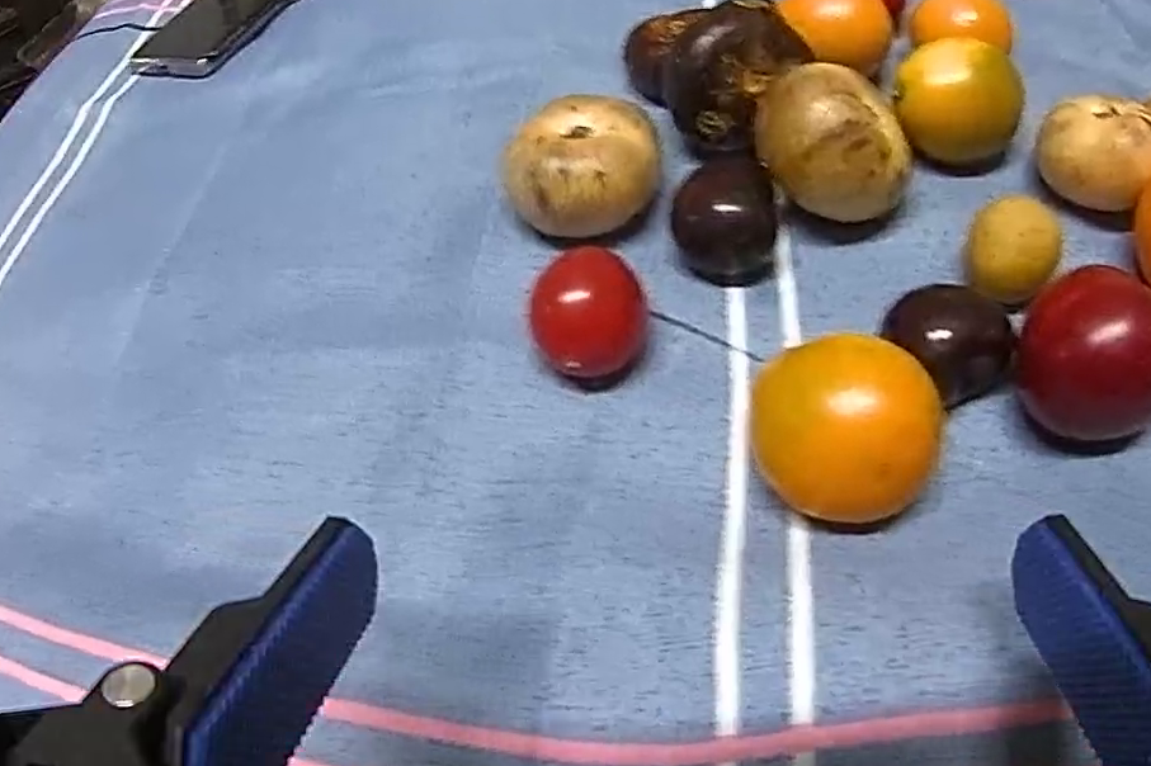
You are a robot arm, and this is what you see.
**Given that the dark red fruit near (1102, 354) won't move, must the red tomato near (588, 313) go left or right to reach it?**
right

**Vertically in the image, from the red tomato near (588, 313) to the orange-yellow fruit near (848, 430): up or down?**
down

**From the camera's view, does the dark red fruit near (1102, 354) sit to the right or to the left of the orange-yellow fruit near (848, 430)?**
right

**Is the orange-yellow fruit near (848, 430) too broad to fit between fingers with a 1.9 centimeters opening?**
yes

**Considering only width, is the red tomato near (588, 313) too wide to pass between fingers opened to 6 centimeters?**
no

